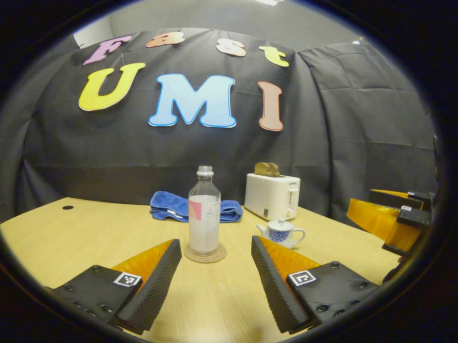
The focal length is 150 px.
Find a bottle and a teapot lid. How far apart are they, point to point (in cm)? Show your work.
Bottle: at (204, 194), depth ≈ 26.6 cm
Teapot lid: at (281, 225), depth ≈ 29.5 cm
Difference across the image ≈ 18.6 cm
Depth difference = 29.5 - 26.6 = 2.9 cm
Distance = √(difference across the image² + depth difference²) = √(18.6² + 2.9²) = 18.8 cm
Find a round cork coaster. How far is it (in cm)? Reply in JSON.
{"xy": [217, 255], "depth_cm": 29.0}
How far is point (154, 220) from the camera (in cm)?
46.9
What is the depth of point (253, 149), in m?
0.658
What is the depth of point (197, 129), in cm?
61.0
